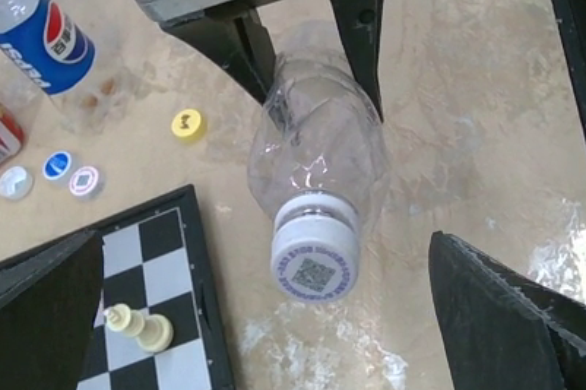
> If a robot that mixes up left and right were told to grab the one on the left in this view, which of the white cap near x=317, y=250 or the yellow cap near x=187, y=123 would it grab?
The white cap.
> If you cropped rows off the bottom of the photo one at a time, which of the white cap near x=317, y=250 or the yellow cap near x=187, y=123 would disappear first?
The white cap.
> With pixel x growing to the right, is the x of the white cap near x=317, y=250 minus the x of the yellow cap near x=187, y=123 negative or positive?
Positive.
